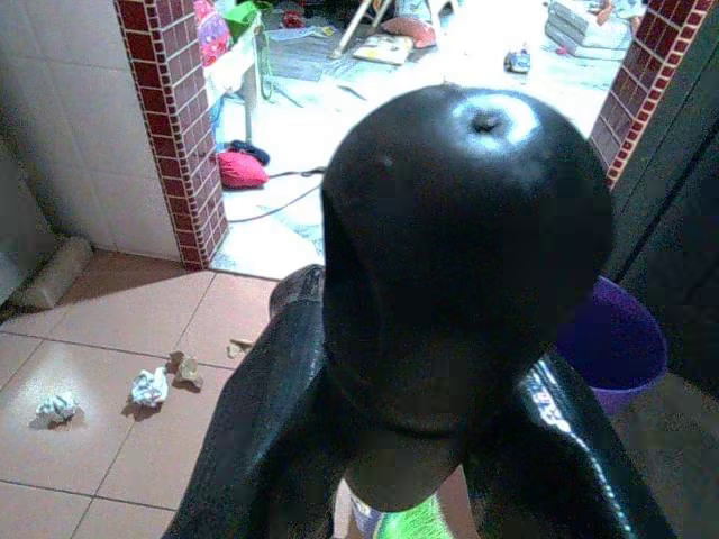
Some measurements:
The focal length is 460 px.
- Pixel (23, 311) nearer to the lens than pixel (165, 102)? Answer in JSON.
- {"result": false}
- How far are pixel (165, 102) and pixel (33, 478) from each other (cm)? A rough figure will do. Answer in JSON.
- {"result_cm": 74}
- Distance of pixel (153, 21) from the lens (cm)? A rough figure will do. Answer in JSON.
- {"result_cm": 82}
- Which is further off, pixel (121, 83) or pixel (171, 206)? Answer in JSON.
- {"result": "pixel (171, 206)"}
- What is the depth value of pixel (33, 478) (cm)? A rough figure will do. Answer in JSON.
- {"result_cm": 81}
- Along the viewing direction, how far away is pixel (142, 450) (cm)? A rough figure will do. Answer in JSON.
- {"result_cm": 86}
- Estimate the true distance between pixel (171, 206) and pixel (142, 450). Use cm. A rough figure will do. Answer in JSON.
- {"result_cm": 55}
